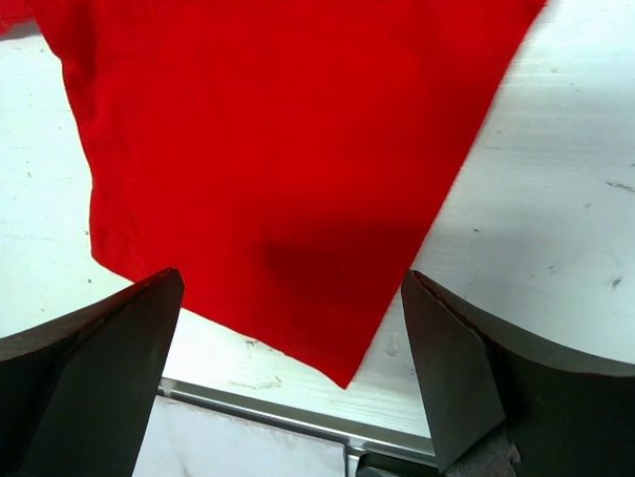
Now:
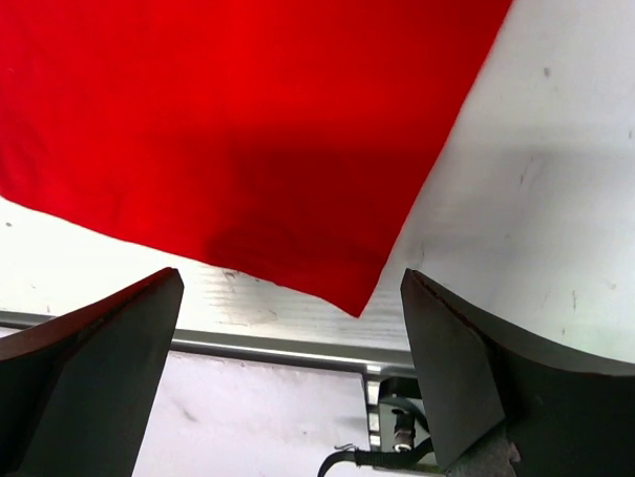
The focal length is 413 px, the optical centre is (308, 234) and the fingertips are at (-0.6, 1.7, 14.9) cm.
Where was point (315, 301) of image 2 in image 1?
[312, 372]
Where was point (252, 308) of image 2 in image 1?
[262, 373]
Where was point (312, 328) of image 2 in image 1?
[307, 397]
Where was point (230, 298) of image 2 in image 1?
[246, 363]
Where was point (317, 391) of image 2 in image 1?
[305, 458]
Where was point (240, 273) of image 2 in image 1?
[258, 342]
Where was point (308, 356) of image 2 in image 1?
[301, 423]
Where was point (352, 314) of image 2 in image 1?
[340, 386]
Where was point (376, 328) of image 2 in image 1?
[359, 403]
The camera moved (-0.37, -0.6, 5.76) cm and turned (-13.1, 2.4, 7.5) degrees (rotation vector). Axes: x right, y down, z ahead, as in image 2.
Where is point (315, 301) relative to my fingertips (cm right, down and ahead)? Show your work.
Match in image 1: (312, 372)
Lens distortion: small, but the point shifts too little to triangulate reliably
Estimated depth ≈ 17.8 cm
Right of the camera = (x - centre x) · depth / focal length = (315 - 308) · 17.8 / 413 = 0.3 cm
Down from the camera = (y - centre y) · depth / focal length = (301 - 234) · 17.8 / 413 = 2.9 cm
From the fingertips = (right, down, depth) - fingertips = (0.3, 2.9, 17.8) - (-0.6, 1.7, 14.9) = (0.9, 1.2, 2.9) cm
Is that point where the fingertips would close? no
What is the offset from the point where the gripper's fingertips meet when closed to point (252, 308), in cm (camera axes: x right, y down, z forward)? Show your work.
Match in image 1: (262, 373)
Lens distortion: small
Without the rotation = (262, 373) rotated by (13.1, -2.4, -7.5) degrees = (259, 280)
Disparity in y = 280 - 308 = -28 px
Pixels from centre = 280 - 234 = 46 px
Depth = (focal length · move down - pixels from centre · move ahead) / disparity = (413 · (-0.6) - 46 · 5.76) / (-28) = (-247.8 - 264.96) / (-28) = -512.76 / (-28) = 18.3 cm
Right of the camera = (x - centre x) · depth / focal length = (252 - 308) · 18.3 / 413 = -2.5 cm
Down from the camera = (y - centre y) · depth / focal length = (308 - 234) · 18.3 / 413 = 3.3 cm
From the fingertips = (right, down, depth) - fingertips = (-2.5, 3.3, 18.3) - (-0.6, 1.7, 14.9) = (-1.9, 1.6, 3.4) cm
Is that point where the fingertips would close? no
